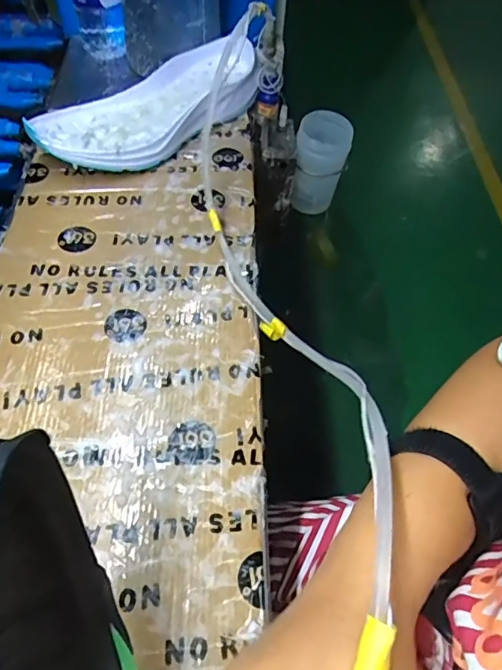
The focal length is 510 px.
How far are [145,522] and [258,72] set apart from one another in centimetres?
49.6

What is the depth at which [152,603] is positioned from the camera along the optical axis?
1.012ft

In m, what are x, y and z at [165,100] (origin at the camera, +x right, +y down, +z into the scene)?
(-0.096, -0.264, 0.569)

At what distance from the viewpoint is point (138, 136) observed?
20.77 inches

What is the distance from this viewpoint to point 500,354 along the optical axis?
0.31 meters

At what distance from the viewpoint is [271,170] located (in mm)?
683

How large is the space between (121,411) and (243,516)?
0.12 metres

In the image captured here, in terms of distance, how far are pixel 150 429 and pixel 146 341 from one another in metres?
0.08

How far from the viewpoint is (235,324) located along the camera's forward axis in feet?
1.40

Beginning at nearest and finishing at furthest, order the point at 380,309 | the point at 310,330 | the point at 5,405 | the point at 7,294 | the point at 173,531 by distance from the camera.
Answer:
the point at 173,531
the point at 5,405
the point at 7,294
the point at 310,330
the point at 380,309

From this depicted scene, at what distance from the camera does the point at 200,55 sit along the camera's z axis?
23.40 inches

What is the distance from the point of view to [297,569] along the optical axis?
1.457 ft

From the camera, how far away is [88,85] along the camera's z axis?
654mm

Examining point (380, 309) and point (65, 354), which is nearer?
point (65, 354)

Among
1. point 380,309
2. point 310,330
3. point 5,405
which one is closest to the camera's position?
point 5,405

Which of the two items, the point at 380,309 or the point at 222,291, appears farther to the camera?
the point at 380,309

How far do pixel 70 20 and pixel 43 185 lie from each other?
29.9cm

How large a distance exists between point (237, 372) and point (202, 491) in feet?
0.32

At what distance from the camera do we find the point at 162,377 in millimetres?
393

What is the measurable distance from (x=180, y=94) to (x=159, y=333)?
1.018 ft

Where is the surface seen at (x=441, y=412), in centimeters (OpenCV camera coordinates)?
(11.3, 4.6, 29.9)

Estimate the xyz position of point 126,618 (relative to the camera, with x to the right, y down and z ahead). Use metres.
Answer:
(-0.074, 0.170, 0.302)
